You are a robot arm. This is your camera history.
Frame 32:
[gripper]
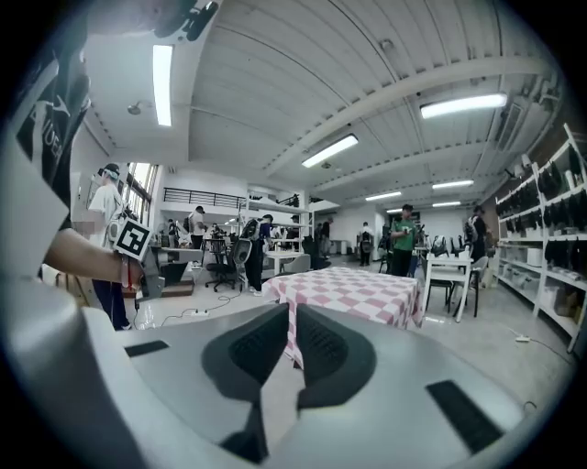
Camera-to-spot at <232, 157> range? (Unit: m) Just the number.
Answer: 2.82
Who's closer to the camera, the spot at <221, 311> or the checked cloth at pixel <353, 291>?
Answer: checked cloth at pixel <353, 291>
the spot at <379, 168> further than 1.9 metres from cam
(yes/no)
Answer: yes
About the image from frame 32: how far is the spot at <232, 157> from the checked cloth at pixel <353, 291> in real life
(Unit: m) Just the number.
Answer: 3.54
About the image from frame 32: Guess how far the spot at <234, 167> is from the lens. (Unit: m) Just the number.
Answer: 3.25
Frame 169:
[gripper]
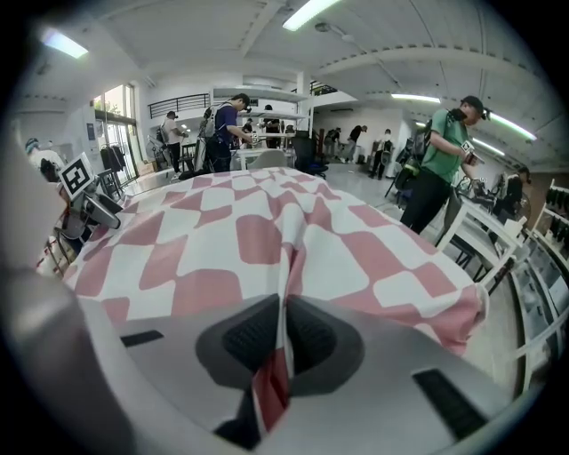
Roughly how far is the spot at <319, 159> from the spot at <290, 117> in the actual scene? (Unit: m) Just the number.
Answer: 1.15
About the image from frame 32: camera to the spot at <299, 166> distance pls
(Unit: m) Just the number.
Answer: 3.35
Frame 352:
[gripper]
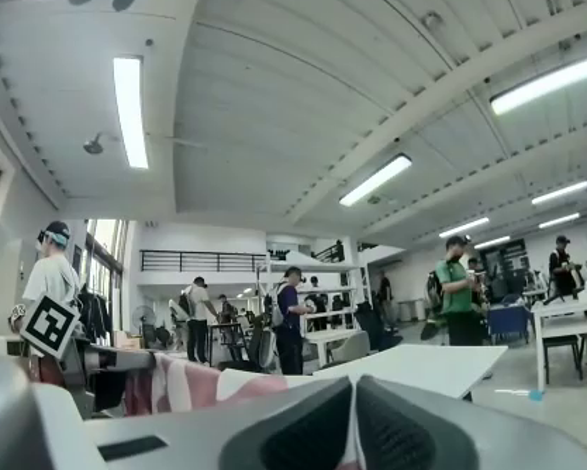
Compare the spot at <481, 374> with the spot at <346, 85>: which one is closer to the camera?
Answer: spot at <481, 374>
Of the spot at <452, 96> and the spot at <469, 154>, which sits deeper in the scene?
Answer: spot at <469, 154>
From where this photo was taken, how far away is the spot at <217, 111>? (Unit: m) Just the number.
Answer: 2.03
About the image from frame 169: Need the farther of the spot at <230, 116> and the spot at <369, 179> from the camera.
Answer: spot at <369, 179>
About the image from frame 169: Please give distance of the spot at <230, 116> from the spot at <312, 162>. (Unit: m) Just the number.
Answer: 1.71
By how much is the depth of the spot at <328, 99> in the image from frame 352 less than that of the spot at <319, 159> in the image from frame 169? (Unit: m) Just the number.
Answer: 0.75
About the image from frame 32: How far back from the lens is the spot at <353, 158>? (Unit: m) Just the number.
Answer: 2.87
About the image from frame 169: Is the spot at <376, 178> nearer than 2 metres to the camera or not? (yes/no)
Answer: no
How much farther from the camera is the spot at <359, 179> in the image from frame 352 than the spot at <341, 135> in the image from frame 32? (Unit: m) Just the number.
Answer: 0.99
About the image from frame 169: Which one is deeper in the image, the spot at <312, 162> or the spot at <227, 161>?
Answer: spot at <312, 162>
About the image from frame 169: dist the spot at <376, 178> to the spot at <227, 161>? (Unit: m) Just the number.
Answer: 4.57
